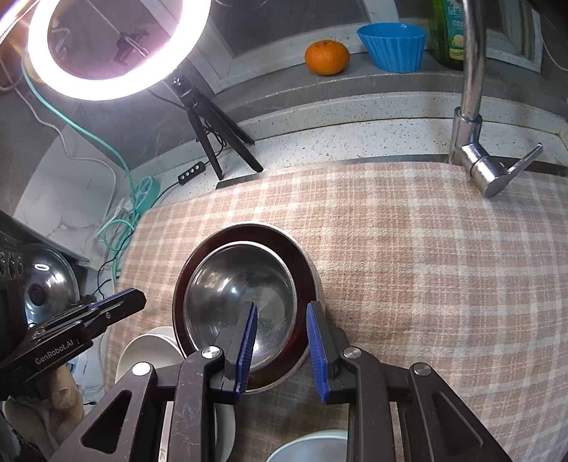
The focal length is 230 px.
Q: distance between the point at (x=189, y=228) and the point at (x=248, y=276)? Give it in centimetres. Just about 19.5 centimetres.
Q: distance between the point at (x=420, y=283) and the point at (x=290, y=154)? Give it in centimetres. Just about 29.2 centimetres.
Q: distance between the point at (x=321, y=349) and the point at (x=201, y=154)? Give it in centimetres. Just about 51.4 centimetres.
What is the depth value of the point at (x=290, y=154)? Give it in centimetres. 38.8 centimetres or so.
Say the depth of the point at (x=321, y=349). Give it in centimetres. About 8.0 centimetres from the camera.
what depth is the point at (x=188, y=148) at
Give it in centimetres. I'd estimate 48.2 centimetres.
